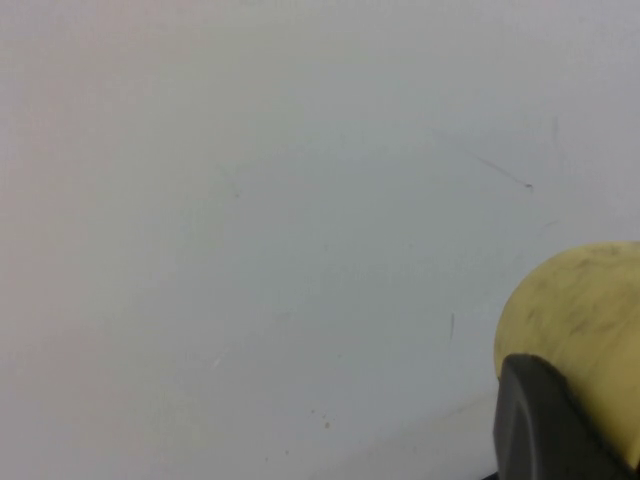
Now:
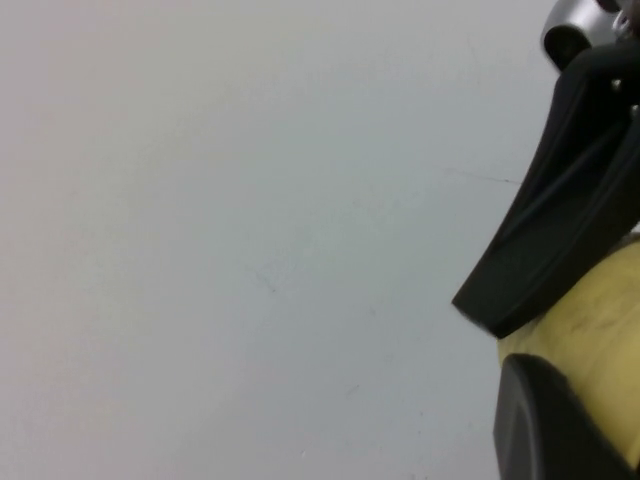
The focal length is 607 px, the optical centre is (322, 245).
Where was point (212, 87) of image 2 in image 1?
out of view
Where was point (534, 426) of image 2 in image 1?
on the gripper
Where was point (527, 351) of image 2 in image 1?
on the gripper
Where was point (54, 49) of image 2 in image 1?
out of view
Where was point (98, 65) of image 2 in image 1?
out of view
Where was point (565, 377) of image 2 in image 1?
on the gripper
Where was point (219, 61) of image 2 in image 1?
out of view
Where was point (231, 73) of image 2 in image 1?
out of view
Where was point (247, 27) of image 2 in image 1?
out of view
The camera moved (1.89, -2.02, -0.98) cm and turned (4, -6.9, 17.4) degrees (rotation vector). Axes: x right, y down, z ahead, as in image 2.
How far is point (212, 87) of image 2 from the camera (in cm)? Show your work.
Match in image 1: out of view, so can't triangulate
Depth ≈ 40.8 cm
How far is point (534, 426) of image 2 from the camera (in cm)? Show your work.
Match in image 1: it moves with the camera, so can't triangulate
Depth ≈ 9.1 cm
